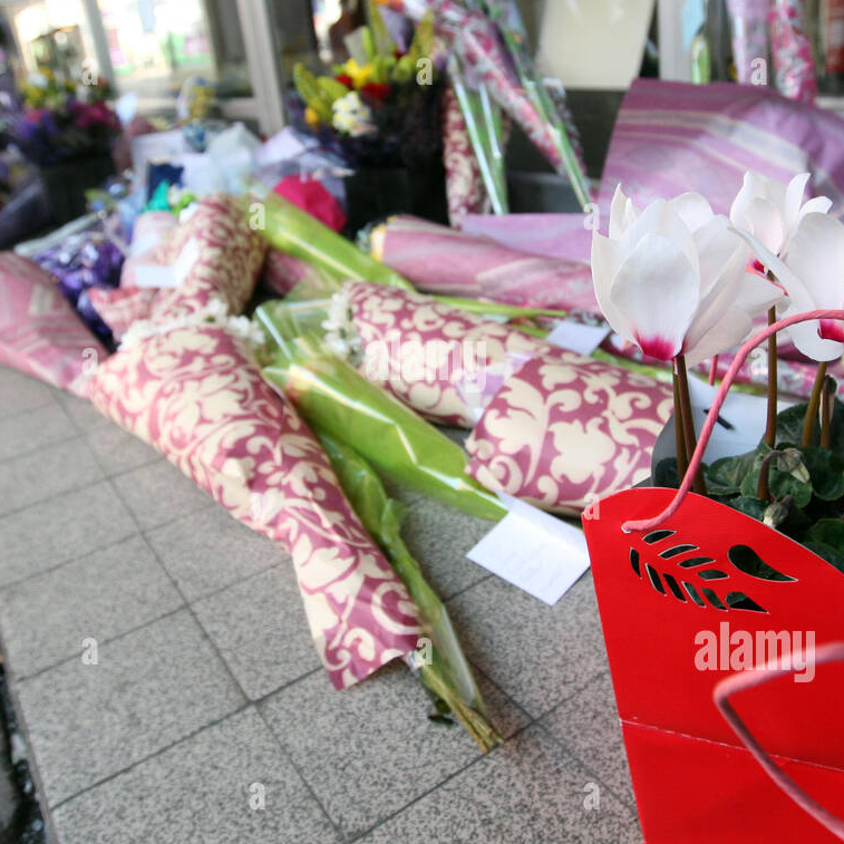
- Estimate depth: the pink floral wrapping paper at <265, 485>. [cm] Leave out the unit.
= 100.6
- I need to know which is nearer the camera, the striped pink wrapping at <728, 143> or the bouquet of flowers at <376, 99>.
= striped pink wrapping
